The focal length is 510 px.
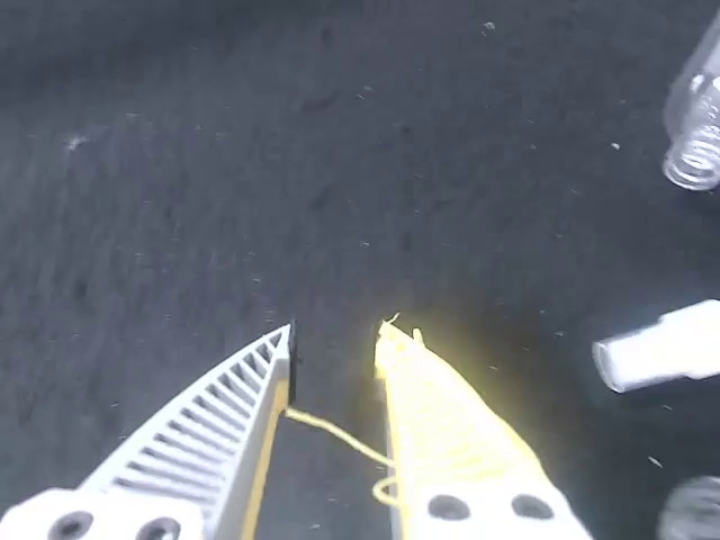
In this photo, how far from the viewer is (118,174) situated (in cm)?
25.5

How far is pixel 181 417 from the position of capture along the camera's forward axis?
0.095 m

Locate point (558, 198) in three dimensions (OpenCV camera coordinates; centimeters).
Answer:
(9.4, -3.0, 22.6)

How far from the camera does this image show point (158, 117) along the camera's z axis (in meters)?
0.268

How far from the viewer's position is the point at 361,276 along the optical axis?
9.16 inches

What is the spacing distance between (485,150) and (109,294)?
0.186 metres

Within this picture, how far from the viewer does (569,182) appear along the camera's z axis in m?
0.228

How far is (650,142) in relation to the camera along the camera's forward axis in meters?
0.227

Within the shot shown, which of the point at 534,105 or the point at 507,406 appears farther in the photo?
the point at 534,105

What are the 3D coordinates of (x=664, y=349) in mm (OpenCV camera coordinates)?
(113, 29, 181)

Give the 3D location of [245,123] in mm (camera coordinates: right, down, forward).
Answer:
(-51, -73, 262)

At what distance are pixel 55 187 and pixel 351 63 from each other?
16.4 cm

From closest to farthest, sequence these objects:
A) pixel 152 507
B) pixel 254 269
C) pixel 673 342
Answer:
pixel 152 507, pixel 673 342, pixel 254 269

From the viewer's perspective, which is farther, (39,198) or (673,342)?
(39,198)

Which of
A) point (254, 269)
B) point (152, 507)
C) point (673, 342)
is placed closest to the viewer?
point (152, 507)

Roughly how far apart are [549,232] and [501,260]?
0.024 meters

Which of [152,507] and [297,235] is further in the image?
[297,235]

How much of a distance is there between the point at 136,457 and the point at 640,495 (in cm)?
16.8

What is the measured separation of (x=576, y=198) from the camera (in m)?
0.224

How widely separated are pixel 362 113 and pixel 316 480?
17.8 centimetres

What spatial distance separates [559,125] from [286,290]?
150 millimetres

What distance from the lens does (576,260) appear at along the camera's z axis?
21.3 centimetres

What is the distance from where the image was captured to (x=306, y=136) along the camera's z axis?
0.257 metres
